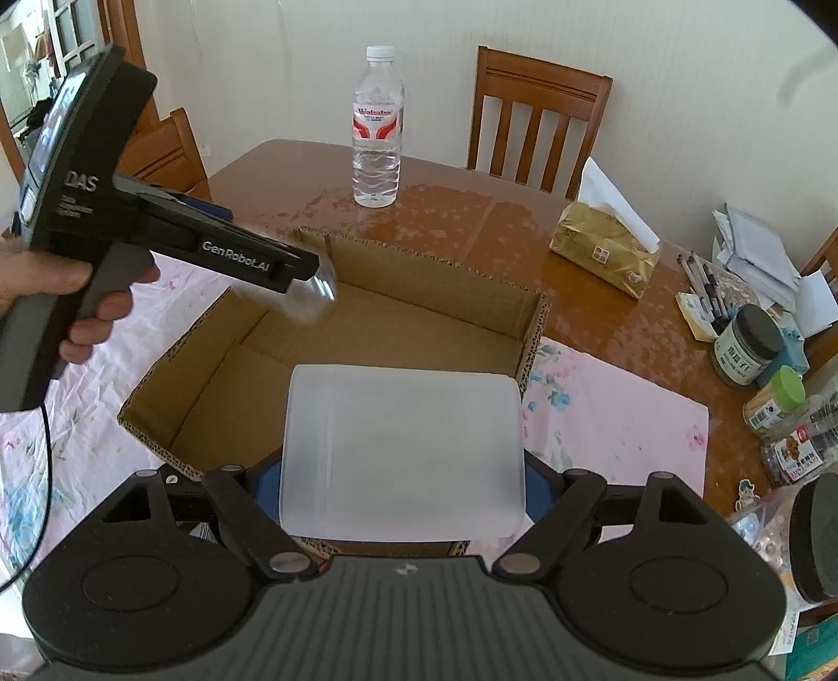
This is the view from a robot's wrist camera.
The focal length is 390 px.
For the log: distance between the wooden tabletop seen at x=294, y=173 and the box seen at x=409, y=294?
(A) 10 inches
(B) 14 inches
(B)
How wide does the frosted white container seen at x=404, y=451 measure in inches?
3 inches.
